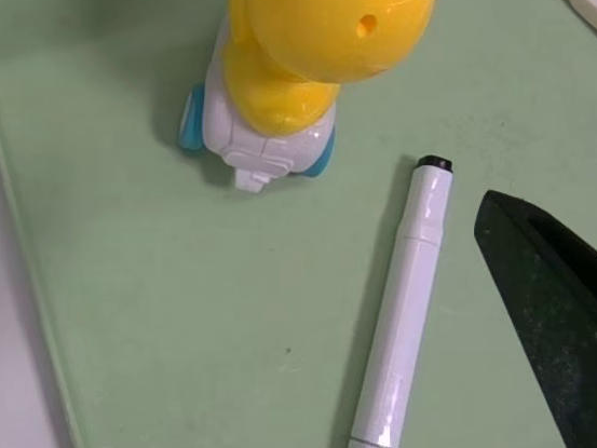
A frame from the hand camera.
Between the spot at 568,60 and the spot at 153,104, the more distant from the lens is the spot at 568,60.
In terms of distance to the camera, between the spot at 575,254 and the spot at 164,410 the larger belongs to the spot at 164,410.
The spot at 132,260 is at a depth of twenty-six centimetres.
